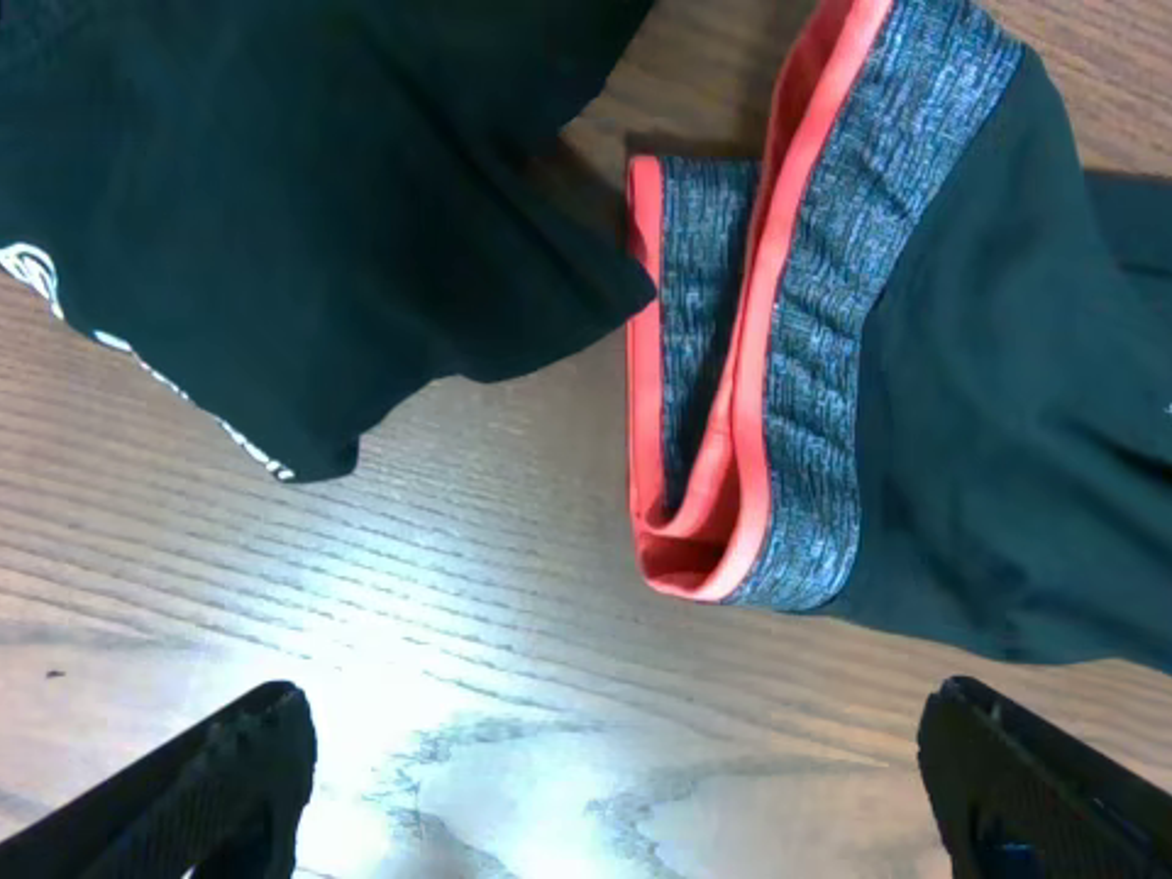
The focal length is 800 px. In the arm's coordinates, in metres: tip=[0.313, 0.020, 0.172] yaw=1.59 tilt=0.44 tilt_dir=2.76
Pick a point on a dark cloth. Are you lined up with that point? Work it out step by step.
Dark cloth: at (228, 167)
Going straight down, the gripper lands at: (522, 508)
Offset right in the picture: about -0.075 m
Offset up in the picture: about 0.094 m
Picture right, in the arm's axes = (cos(yaw), sin(yaw)) = (cos(1.59), sin(1.59)) = (-0.019, 1.000)
Picture up, in the arm's axes = (-sin(yaw), cos(yaw)) = (-1.000, -0.019)
Move = offset right * picture right + offset up * picture up = -0.075 * (-0.019, 1.000) + 0.094 * (-1.000, -0.019) = (-0.093, -0.077) m
Goal = tip + move = (0.313, 0.020) + (-0.093, -0.077) = (0.220, -0.057) m
Length of the move = sqrt((-0.093)^2 + (-0.077)^2) = 0.121 m
Lined up (within 0.02 m)? 0.121 >= 0.02, so no
